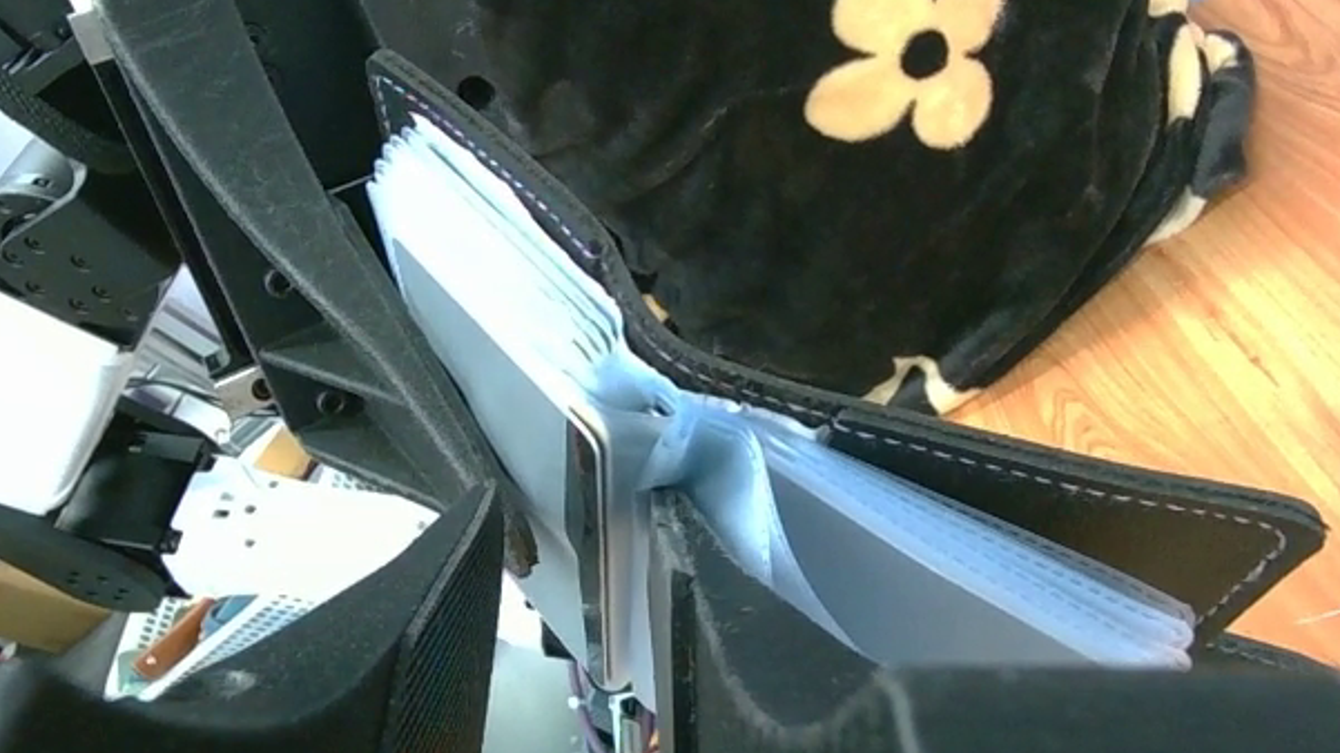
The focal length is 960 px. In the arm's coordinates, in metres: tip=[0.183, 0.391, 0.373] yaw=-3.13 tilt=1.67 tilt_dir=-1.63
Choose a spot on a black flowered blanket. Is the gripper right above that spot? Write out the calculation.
Black flowered blanket: pixel (863, 76)
Going straight down, the gripper lands at: (577, 510)
Gap right in the picture ≈ 0.046 m
Gap up in the picture ≈ 0.310 m
Picture right, in the arm's axes = (cos(yaw), sin(yaw)) = (cos(-3.13), sin(-3.13)) = (-1.000, -0.012)
Picture up, in the arm's axes = (-sin(yaw), cos(yaw)) = (0.012, -1.000)
Move = gap right × picture right + gap up × picture up = 0.046 × (-1.000, -0.012) + 0.310 × (0.012, -1.000) = (-0.042, -0.311) m
Goal = tip + move = (0.183, 0.391) + (-0.042, -0.311) = (0.141, 0.080) m
Length of the move = √((-0.042)² + (-0.311)²) = 0.314 m
Lined up (within 0.02 m)? 0.314 ≥ 0.02, so no
